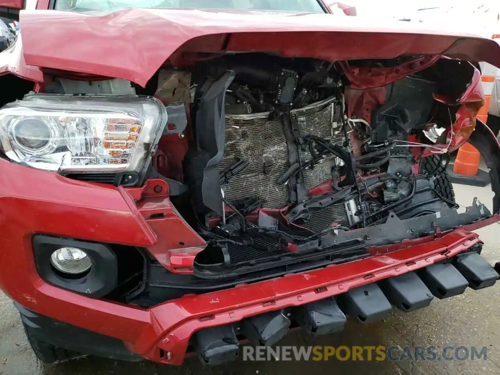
how far is the point at (55, 233) from the fog light housing at (76, 264) in real life
Tell me briefly.
Answer: Around 0.12m, point to point.
what depth is the fog light housing at (76, 264) at
Tell me briefly.
Answer: Around 1.35m.
quick q: the point at (236, 45) under 0.7m from the cam? Write 1 for yes and 0 for no.
Answer: 0
How far is the orange traffic cone at (468, 168) away from the crushed radiator core at (275, 151)? Tell me briefly.
Answer: ~2.18m
Which is closest to the camera between the crushed radiator core and the orange traffic cone at (468, 168)? Tell me briefly.
Answer: The crushed radiator core is closest.
